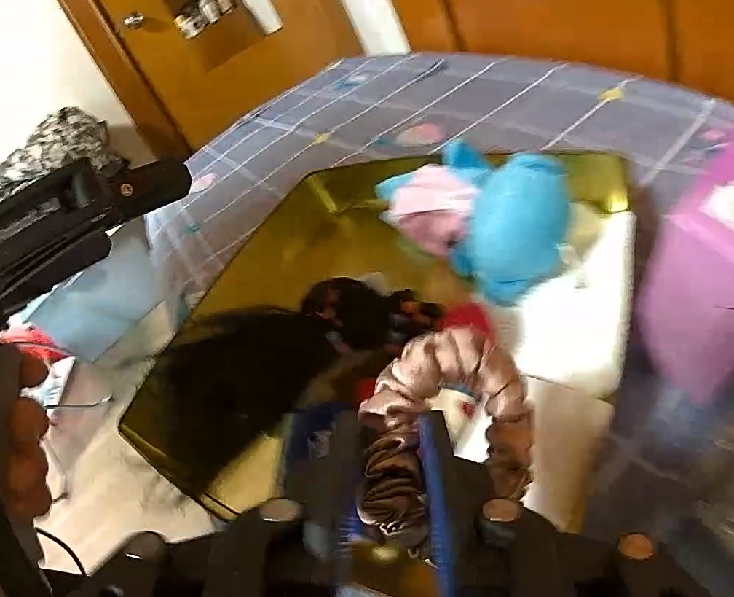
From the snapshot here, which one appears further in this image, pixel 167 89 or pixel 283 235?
pixel 167 89

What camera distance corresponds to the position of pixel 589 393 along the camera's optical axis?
19.0 centimetres

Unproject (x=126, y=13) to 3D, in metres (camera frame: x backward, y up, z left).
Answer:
(-1.270, 1.081, 0.932)

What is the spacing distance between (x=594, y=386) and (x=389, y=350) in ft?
0.364

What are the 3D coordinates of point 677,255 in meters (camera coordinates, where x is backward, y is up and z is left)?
(-0.142, 0.017, -0.119)

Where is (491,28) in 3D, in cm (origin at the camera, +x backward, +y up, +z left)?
(-58.2, 41.9, -18.7)

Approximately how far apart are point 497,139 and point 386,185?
16.0 cm

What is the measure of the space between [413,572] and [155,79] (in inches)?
72.97

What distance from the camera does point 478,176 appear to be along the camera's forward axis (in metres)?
0.264

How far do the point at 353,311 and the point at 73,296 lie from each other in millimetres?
1508

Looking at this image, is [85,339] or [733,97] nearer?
[733,97]

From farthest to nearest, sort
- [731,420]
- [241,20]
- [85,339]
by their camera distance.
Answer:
1. [241,20]
2. [85,339]
3. [731,420]

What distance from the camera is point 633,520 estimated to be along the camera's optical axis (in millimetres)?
158

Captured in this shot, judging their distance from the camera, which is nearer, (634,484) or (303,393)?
(634,484)

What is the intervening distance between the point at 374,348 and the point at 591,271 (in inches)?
5.19

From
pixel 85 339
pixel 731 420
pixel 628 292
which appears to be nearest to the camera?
pixel 731 420

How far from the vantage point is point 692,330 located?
0.153 m

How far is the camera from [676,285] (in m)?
0.150

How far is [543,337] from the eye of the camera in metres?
0.227

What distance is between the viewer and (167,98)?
1549 mm

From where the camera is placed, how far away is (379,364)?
24.3cm

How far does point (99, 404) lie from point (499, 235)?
60.62 inches

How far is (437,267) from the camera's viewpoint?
318 mm
